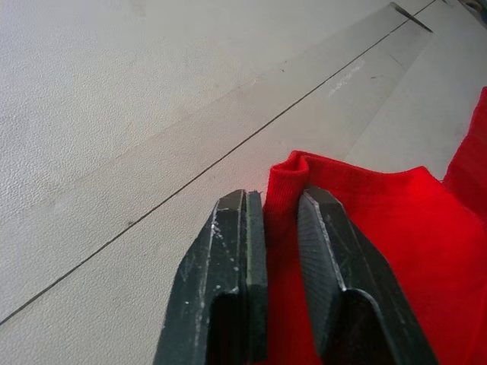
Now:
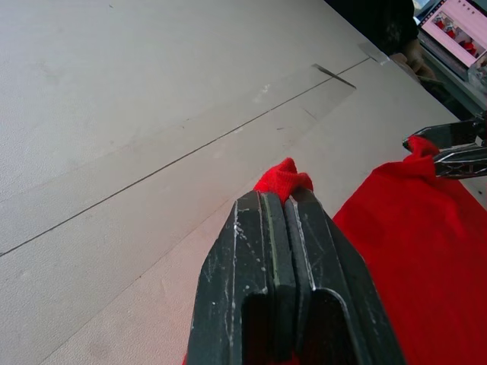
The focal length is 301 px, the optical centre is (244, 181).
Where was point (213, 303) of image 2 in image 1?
on the gripper
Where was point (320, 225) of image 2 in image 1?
on the gripper
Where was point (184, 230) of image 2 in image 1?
hidden
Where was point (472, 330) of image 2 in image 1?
out of view
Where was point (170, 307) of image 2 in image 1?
hidden
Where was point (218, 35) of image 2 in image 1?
out of view
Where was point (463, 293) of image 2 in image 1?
out of view
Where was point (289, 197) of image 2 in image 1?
on the gripper
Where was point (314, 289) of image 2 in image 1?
on the gripper
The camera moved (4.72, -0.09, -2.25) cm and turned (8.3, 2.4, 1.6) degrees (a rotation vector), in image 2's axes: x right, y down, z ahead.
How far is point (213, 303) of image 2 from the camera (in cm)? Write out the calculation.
Match in image 1: it moves with the camera, so can't triangulate
Depth ≈ 5.7 cm
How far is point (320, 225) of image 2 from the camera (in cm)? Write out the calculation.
Match in image 1: it moves with the camera, so can't triangulate
Depth ≈ 6.9 cm
